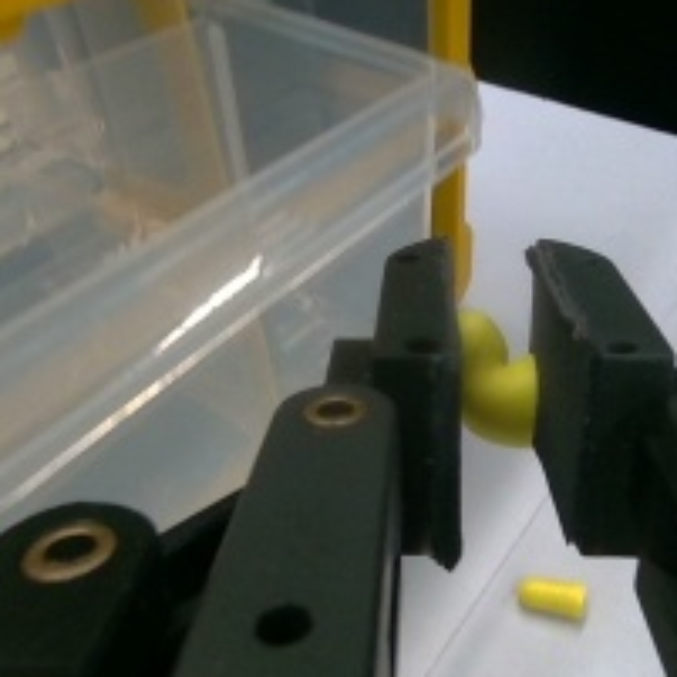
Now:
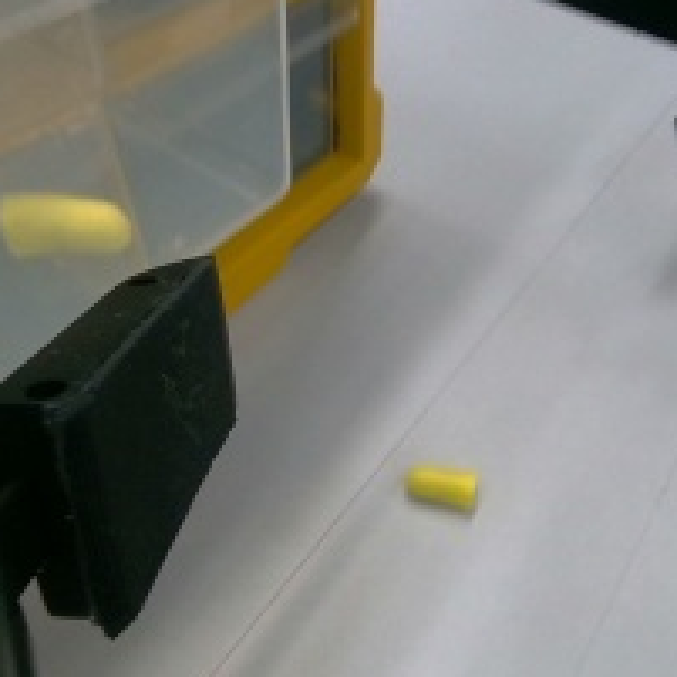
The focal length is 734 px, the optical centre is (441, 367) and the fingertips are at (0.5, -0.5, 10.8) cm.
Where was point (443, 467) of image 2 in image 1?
[552, 579]
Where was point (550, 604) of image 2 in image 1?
out of view
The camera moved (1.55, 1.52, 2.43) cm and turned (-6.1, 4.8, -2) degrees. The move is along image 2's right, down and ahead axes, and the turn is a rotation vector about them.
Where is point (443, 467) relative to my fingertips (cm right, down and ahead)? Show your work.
In image 1: (552, 579)
Lens distortion: small
Without the rotation = (552, 579) rotated by (6.1, -4.8, 2) degrees = (482, 498)
Parallax in x = 482 - 443 = 39 px
Pixels from centre = 482 - 441 = 41 px
Depth = (focal length · move right - pixels from centre · move ahead) / parallax = (734 · 1.55 - 41 · 2.43) / 39 = (1137.7 - 99.63) / 39 = 1038.07 / 39 = 26.6 cm
Right of the camera = (x - centre x) · depth / focal length = (443 - 441) · 26.6 / 734 = 0.1 cm
Down from the camera = (y - centre y) · depth / focal length = (467 - 367) · 26.6 / 734 = 3.6 cm
Offset = (right, down, depth) - fingertips = (0.1, 3.6, 26.6) - (0.5, -0.5, 10.8) = (-0.4, 4.1, 15.8) cm
If I closed now, would that point be between the fingertips? no
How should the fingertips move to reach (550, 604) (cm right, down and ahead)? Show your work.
In image 1: out of view, so can't triangulate
Estimated depth ≈ 24.0 cm
Right of the camera = (x - centre x) · depth / focal length = (550 - 441) · 24.0 / 734 = 3.6 cm
Down from the camera = (y - centre y) · depth / focal length = (604 - 367) · 24.0 / 734 = 7.7 cm
Offset = (right, down, depth) - fingertips = (3.6, 7.7, 24.0) - (0.5, -0.5, 10.8) = (3.1, 8.2, 13.2) cm
If I closed now, would that point be between the fingertips? no
